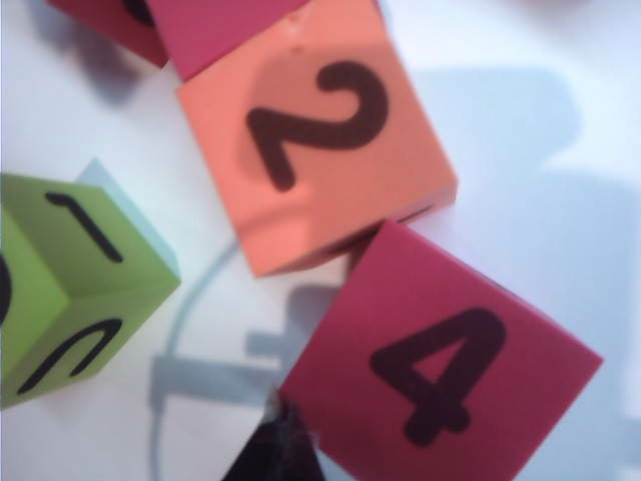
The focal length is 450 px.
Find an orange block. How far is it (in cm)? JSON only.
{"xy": [316, 139], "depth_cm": 10.2}
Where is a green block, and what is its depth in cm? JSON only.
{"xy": [83, 280], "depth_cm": 12.8}
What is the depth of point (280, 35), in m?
0.104
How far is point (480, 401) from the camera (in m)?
0.093
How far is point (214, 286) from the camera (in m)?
0.164
